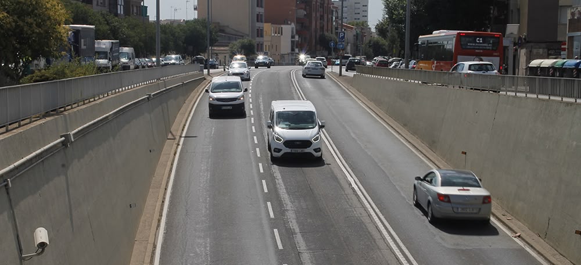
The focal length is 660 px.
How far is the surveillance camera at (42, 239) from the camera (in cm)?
980.5
